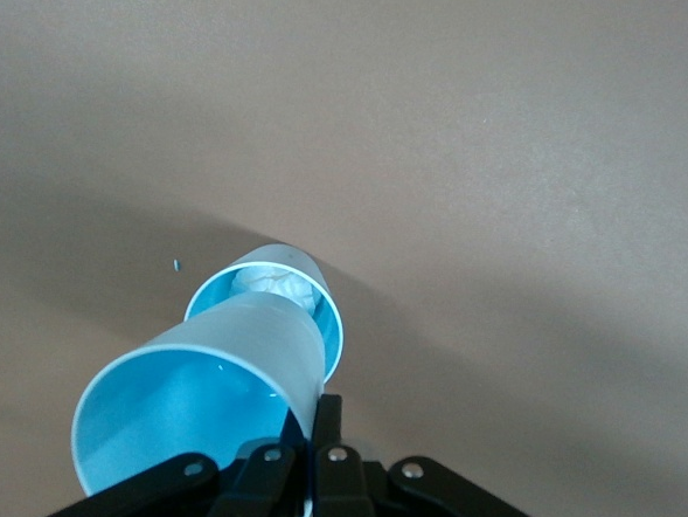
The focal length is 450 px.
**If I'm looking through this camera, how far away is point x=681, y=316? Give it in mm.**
313 mm

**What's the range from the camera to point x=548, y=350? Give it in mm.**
316 mm

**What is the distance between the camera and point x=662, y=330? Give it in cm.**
31.6 cm

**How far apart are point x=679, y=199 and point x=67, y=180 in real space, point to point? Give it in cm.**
38.7 cm

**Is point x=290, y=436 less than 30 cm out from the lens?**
yes

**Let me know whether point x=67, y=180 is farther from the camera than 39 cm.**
no

